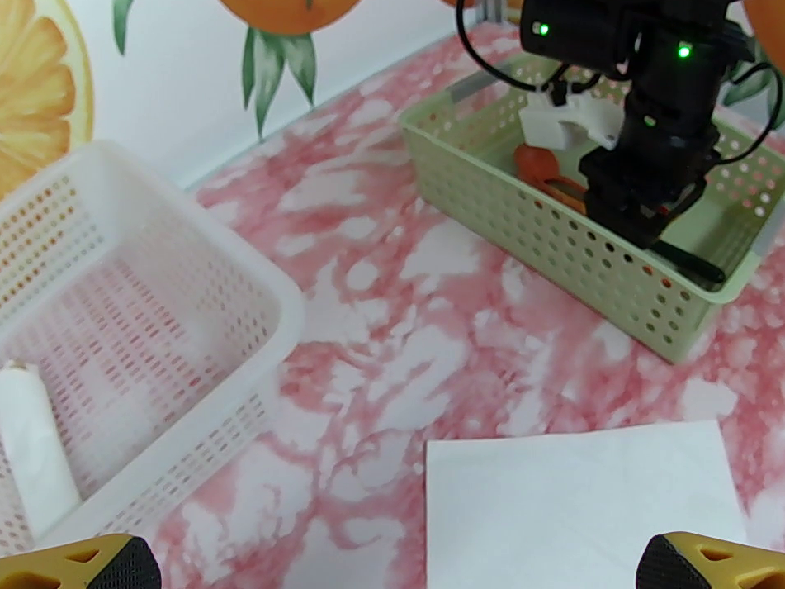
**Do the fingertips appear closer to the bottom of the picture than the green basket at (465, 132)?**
Yes.

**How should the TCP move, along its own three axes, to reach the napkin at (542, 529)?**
97 millimeters to the right, 170 millimeters down, 139 millimeters forward.

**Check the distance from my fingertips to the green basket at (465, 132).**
Roughly 450 millimeters.

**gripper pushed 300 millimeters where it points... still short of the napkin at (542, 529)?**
No.

